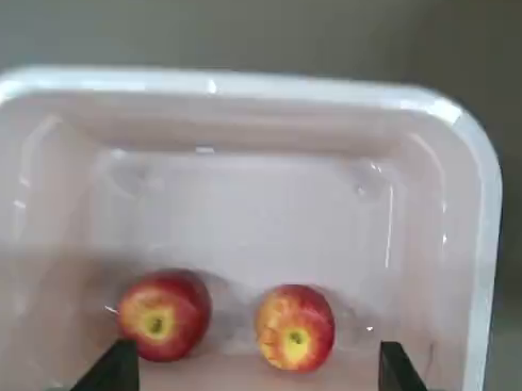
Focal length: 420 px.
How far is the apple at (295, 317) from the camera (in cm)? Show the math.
True size ≈ 6.9 cm
Edge pixels: (295, 284), (295, 371)
Apparent size = 371 − 284 = 87 px
Depth = focal length × true size / apparent size = 420 × 6.9 / 87 = 33.3 cm
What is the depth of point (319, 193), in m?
0.380
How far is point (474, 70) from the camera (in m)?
0.368
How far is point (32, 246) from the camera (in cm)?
30.6
